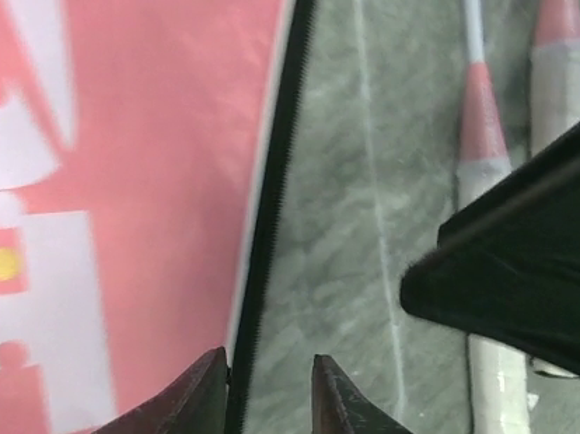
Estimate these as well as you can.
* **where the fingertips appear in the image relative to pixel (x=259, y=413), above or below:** Above.
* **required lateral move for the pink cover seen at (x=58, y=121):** Left.
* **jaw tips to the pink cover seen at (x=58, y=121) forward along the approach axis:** 0.09 m.
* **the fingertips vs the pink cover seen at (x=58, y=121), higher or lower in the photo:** Lower.
